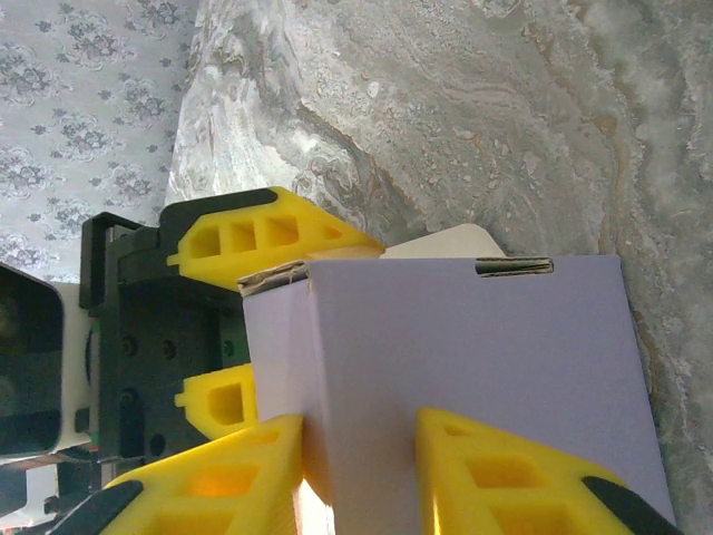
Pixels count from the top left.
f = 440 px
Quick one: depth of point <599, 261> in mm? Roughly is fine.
162
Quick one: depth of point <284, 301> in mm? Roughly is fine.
95
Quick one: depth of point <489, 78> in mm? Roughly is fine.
218
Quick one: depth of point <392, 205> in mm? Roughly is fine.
270
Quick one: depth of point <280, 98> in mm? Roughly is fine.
370
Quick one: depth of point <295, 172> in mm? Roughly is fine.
352
